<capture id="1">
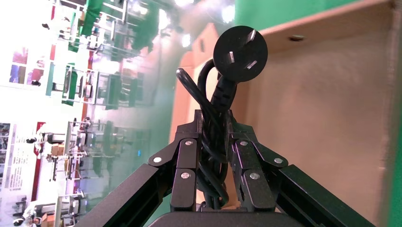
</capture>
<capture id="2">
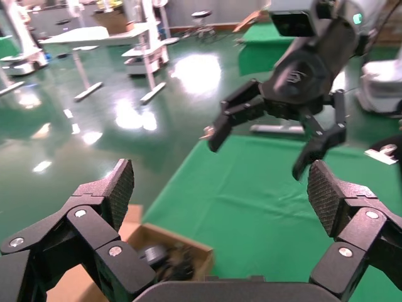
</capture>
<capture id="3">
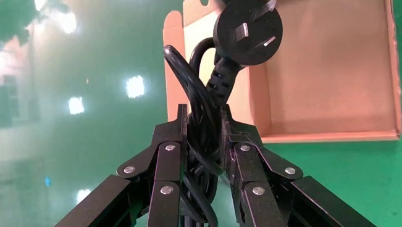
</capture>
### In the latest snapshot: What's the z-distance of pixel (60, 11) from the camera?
about 0.85 metres

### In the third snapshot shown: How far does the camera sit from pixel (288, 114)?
about 0.44 metres

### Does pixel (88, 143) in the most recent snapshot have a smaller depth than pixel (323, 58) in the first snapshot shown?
no

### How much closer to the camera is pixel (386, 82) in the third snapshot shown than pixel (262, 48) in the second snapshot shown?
1.28 metres

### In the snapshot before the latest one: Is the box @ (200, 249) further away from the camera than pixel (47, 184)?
no

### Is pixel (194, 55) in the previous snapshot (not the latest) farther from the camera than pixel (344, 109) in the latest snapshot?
yes

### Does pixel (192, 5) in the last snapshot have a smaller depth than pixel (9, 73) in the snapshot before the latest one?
yes

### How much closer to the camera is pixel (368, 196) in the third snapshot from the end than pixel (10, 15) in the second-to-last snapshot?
4.06 metres

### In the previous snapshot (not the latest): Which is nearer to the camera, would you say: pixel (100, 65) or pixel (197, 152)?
pixel (197, 152)

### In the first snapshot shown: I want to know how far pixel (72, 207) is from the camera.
about 5.05 metres

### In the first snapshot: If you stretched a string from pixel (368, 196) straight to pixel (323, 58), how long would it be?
about 0.15 metres

